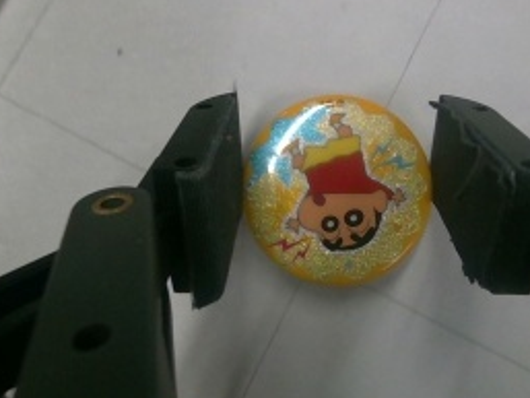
- width of the round badge?
- 3.9 cm
